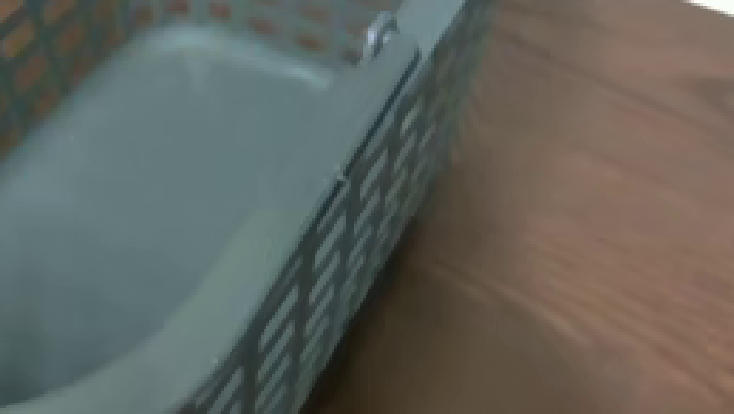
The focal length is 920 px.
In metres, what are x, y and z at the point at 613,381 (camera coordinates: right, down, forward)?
(0.136, 0.096, 0.512)

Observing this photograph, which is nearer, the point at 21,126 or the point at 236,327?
the point at 236,327

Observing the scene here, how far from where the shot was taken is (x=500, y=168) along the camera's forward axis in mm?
610

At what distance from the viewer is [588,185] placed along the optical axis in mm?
602

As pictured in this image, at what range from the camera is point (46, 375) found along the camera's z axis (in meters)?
0.46

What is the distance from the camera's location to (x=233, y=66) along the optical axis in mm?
618

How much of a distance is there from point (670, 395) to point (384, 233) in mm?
200

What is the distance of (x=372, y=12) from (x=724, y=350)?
28.5 cm

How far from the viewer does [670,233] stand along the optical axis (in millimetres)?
581

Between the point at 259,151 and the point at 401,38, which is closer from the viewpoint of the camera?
the point at 401,38

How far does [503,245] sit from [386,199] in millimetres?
203

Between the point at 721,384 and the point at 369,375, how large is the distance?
0.642ft

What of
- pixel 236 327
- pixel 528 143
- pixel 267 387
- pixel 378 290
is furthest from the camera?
pixel 528 143

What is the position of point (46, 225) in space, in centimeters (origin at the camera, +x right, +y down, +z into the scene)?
(-18.3, 1.0, 52.3)

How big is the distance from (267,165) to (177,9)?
14.0 cm

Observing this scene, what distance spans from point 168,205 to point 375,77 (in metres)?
0.32

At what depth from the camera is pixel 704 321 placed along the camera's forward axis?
21.23 inches

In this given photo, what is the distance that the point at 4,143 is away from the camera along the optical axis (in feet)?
1.75

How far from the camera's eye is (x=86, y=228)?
0.52m

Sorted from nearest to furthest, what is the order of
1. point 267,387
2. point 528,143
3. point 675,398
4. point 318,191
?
1. point 318,191
2. point 267,387
3. point 675,398
4. point 528,143

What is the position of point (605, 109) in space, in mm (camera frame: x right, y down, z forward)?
(167, -69, 651)

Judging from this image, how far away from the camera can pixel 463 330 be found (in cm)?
52.7

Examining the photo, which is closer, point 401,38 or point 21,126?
point 401,38
